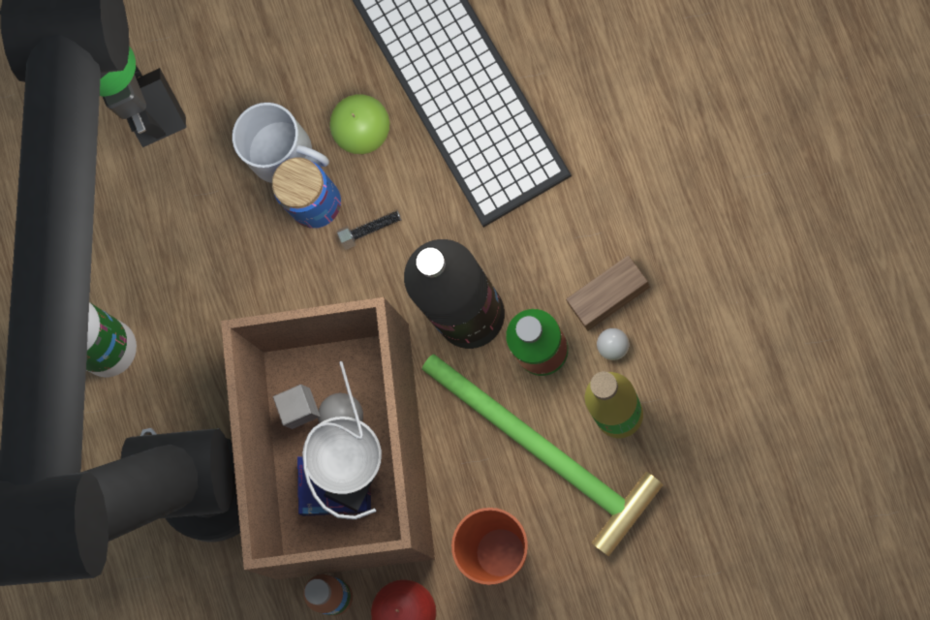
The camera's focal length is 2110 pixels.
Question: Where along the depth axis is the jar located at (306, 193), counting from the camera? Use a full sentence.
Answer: From the viewpoint of this photo, the jar located at (306, 193) is 2.61 m away.

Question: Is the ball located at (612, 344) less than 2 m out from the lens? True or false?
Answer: false

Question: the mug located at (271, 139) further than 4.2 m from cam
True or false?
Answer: false

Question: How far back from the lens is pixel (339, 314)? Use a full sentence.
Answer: From the look of it, pixel (339, 314) is 2.52 m from the camera.

